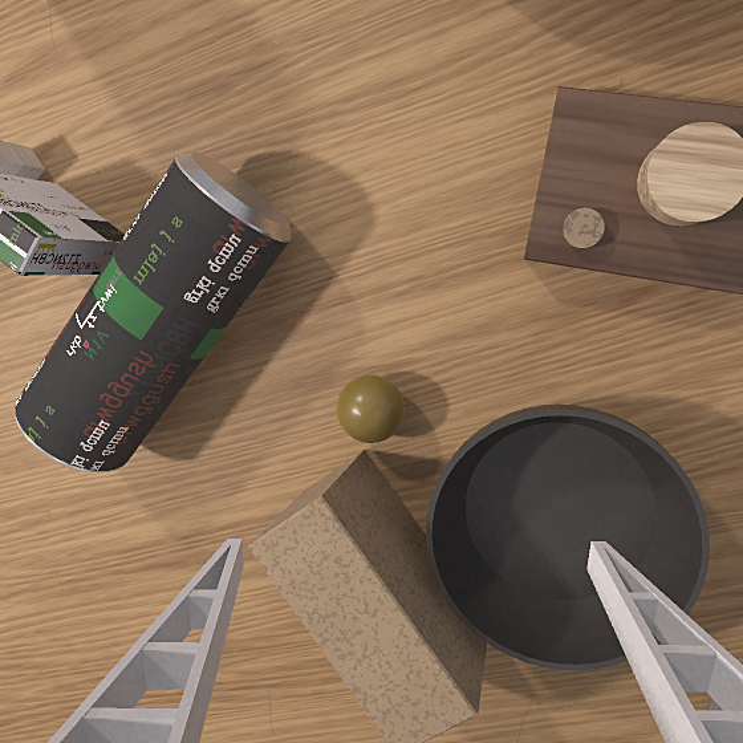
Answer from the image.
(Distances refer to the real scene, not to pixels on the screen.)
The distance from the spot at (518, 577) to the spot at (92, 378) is 19.1 cm.
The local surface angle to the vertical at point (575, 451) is 90°.
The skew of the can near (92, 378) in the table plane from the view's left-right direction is 51°.
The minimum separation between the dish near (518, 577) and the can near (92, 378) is 10.3 cm.
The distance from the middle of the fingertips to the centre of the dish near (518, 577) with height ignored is 5.8 cm.
